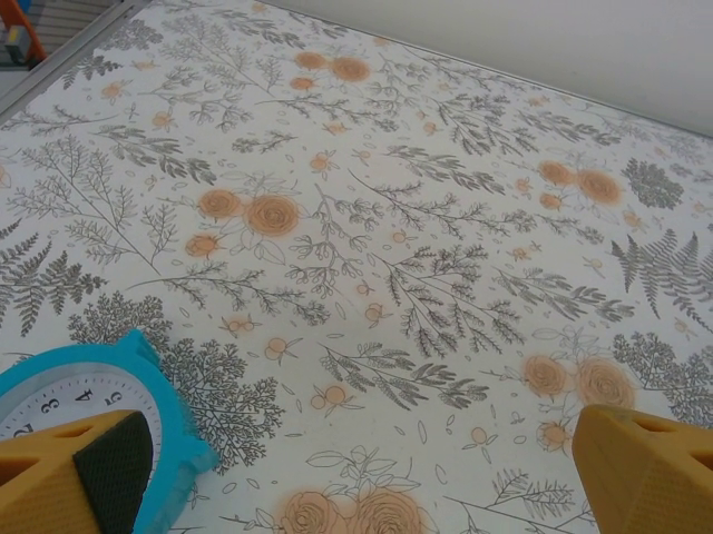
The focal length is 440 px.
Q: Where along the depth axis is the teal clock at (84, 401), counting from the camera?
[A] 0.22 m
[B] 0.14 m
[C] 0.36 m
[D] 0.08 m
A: A
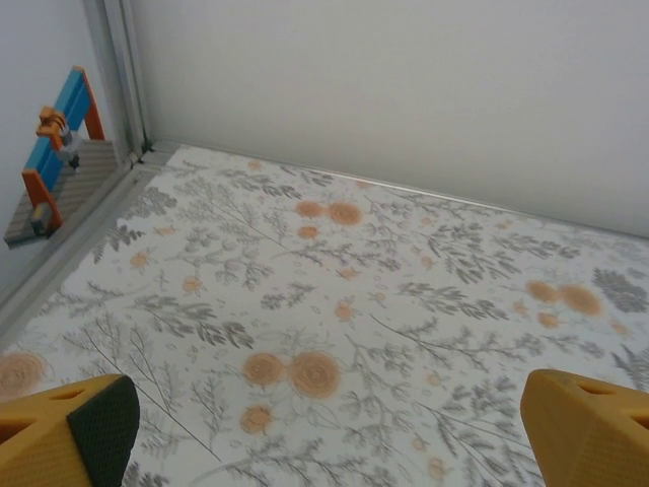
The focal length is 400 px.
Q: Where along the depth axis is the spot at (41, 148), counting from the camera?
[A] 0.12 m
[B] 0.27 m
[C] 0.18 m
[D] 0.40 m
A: D
